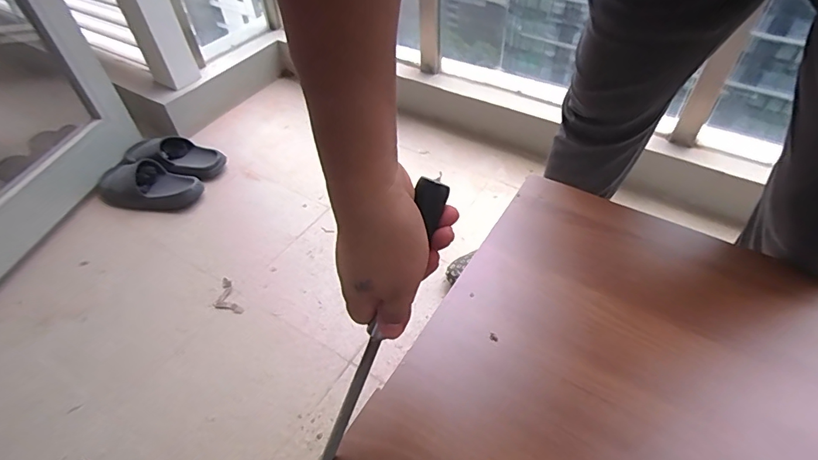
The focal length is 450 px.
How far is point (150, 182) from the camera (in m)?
1.089
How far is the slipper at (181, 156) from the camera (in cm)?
119.6
